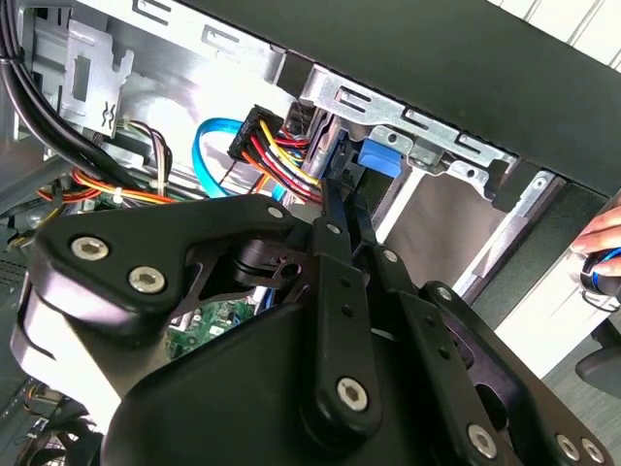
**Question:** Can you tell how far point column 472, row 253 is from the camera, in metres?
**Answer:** That's 0.173 m.

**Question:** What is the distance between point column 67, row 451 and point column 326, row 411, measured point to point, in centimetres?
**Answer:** Approximately 38.3 cm.

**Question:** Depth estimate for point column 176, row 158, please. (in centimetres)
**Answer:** I'd say 31.7 cm.

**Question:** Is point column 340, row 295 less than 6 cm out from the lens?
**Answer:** No.

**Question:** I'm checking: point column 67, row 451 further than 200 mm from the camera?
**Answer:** Yes.

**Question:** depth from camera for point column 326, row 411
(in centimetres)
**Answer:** Roughly 6.0 cm.

